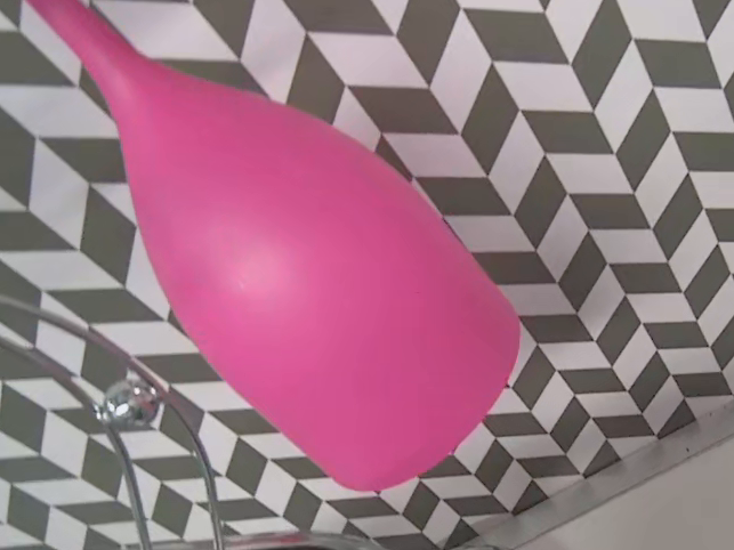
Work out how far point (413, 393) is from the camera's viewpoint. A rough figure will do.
22 centimetres
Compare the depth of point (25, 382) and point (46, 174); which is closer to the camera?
point (46, 174)
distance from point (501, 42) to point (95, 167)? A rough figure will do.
16 centimetres
